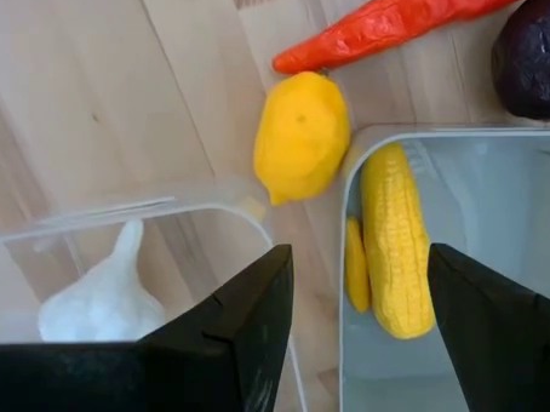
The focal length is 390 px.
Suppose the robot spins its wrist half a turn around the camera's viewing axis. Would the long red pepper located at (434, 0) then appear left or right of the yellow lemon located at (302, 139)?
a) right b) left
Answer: b
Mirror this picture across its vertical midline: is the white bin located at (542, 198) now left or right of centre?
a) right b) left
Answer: b
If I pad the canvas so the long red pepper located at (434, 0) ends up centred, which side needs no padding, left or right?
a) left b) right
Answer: a
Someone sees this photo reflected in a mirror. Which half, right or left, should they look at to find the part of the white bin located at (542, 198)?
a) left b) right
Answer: a
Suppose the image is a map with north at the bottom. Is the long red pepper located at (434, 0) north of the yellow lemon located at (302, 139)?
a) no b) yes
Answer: a
